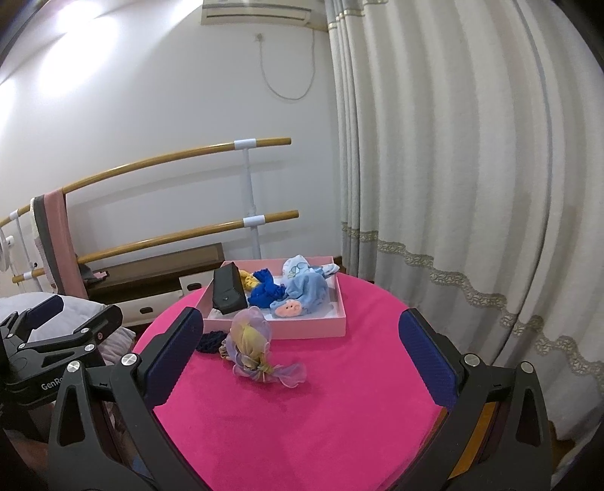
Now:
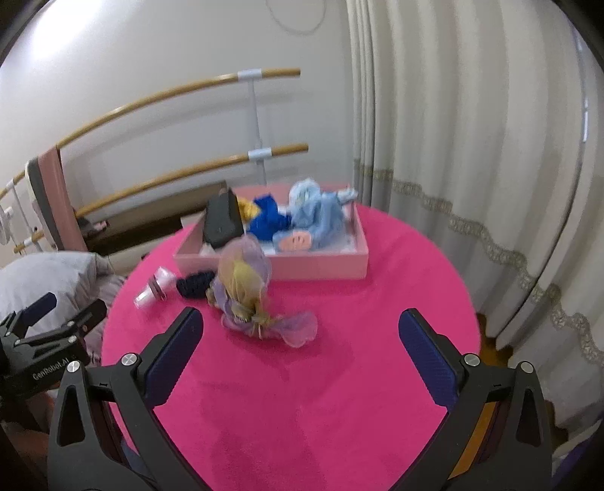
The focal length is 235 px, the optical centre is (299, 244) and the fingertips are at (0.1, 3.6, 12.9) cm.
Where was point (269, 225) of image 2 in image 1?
[267, 295]
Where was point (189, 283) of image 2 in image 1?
[203, 341]
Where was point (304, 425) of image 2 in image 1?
[299, 443]
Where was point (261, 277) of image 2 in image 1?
[265, 337]
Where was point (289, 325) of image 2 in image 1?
[285, 372]
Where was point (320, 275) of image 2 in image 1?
[309, 334]
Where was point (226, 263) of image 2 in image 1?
[236, 327]
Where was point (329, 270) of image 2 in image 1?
[315, 331]
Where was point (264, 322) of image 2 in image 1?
[267, 370]
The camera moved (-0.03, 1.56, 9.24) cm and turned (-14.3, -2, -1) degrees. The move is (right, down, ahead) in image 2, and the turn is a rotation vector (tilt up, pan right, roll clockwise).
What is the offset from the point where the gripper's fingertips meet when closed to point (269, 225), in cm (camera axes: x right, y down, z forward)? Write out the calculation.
Match in image 1: (267, 295)
Lens distortion: too large to triangulate
Estimated depth ≈ 38.4 cm
Right of the camera = (x − centre x) × depth ÷ focal length = (269 − 299) × 38.4 ÷ 235 = -4.9 cm
Down from the camera = (y − centre y) × depth ÷ focal length = (225 − 244) × 38.4 ÷ 235 = -3.1 cm
From the fingertips = (right, down, depth) − fingertips = (-4.9, -3.1, 38.4) − (0.1, 3.6, 12.9) = (-5.0, -6.7, 25.5) cm
Would the fingertips close on that exact spot? no
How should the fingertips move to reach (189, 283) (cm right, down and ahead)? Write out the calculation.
Match in image 1: (203, 341)
Lens distortion: too large to triangulate
Estimated depth ≈ 29.9 cm
Right of the camera ≈ -15.3 cm
Down from the camera ≈ 5.4 cm
From the fingertips = (right, down, depth) − fingertips = (-15.3, 5.4, 29.9) − (0.1, 3.6, 12.9) = (-15.4, 1.8, 17.0) cm
Would the fingertips close on that exact spot? no
